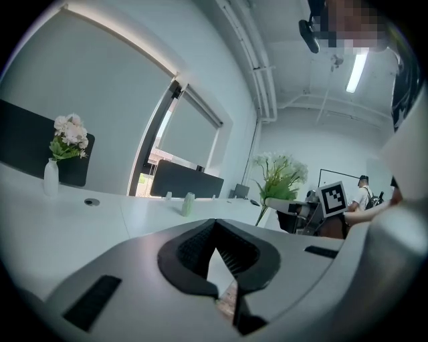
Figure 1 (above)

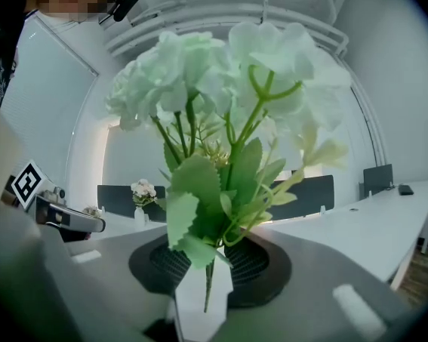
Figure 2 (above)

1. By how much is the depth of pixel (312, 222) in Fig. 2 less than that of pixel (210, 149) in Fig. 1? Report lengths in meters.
0.82 meters
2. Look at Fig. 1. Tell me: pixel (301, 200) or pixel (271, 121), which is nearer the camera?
pixel (301, 200)
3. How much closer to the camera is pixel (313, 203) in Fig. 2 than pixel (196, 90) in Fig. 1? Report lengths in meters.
0.27 meters
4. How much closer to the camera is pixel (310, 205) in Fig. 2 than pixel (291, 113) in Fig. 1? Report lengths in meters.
1.48 meters
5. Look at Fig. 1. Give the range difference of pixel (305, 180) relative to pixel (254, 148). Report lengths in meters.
-1.95 meters
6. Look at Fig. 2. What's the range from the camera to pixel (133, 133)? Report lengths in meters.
1.00 meters
